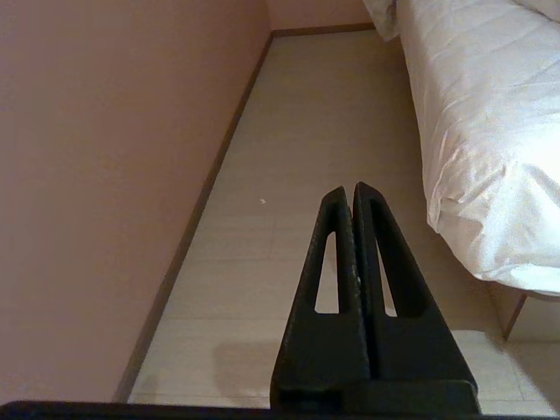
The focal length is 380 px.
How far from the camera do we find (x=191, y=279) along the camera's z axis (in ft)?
3.51

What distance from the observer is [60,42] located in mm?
712

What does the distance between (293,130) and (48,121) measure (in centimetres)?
95.2

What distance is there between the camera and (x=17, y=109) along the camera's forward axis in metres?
0.63

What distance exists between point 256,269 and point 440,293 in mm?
485

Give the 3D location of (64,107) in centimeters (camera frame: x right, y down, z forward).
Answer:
(-38.3, -18.4, 72.0)

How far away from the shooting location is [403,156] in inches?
50.81

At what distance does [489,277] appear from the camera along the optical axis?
23.69 inches

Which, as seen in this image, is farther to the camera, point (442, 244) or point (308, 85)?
point (308, 85)

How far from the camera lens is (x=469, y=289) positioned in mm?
892

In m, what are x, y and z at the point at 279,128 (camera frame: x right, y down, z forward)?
(0.006, -0.326, 1.529)

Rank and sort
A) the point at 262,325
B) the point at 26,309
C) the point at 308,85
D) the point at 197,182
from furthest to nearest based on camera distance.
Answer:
the point at 308,85 → the point at 197,182 → the point at 262,325 → the point at 26,309

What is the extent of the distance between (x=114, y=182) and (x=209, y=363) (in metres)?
0.46

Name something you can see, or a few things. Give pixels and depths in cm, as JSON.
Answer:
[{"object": "floor", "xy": [305, 174], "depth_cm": 130.6}, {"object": "wall", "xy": [90, 146], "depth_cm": 78.2}]

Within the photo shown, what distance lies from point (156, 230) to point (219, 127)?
0.56 meters

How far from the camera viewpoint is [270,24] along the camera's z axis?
86.12 inches

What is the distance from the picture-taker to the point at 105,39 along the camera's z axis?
2.726 ft

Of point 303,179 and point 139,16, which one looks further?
point 303,179
